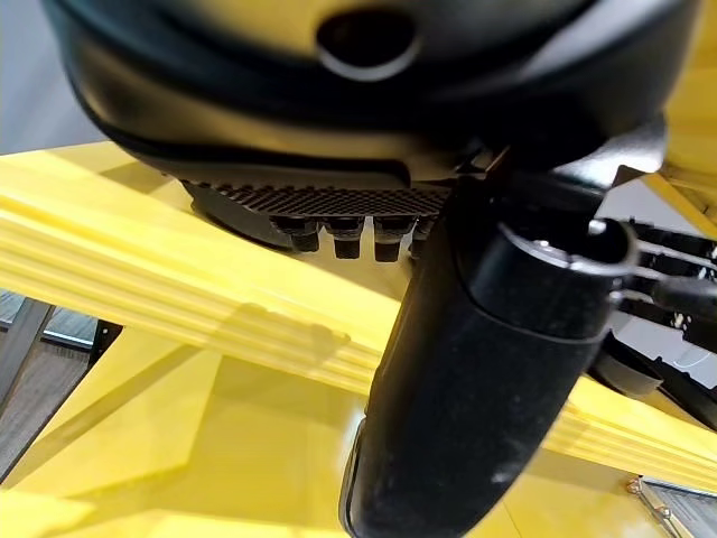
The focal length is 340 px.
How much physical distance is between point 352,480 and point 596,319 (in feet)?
0.24

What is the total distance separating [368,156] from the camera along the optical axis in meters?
0.06

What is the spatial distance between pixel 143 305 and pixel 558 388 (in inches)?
9.34

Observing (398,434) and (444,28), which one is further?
(398,434)

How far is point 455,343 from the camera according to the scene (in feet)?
0.21

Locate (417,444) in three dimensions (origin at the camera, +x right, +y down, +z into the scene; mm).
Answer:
(9, 36, 75)

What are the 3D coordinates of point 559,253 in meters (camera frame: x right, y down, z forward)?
(0.030, -0.005, 0.055)

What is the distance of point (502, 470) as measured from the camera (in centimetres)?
7.2

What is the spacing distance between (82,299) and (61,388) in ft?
2.66

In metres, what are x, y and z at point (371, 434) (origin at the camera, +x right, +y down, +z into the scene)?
(-0.001, 0.038, 0.086)

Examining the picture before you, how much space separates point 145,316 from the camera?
220mm

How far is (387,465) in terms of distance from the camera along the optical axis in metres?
0.08

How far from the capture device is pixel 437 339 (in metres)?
0.07

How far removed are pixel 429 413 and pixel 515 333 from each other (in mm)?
26

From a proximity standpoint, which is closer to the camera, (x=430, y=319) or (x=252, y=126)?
(x=252, y=126)

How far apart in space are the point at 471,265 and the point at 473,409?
1.16 inches

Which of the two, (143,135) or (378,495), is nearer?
(143,135)

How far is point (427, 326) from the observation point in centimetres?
7.1

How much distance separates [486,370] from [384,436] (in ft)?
0.11

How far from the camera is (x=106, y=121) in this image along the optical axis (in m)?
0.05

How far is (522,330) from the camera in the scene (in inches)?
2.38
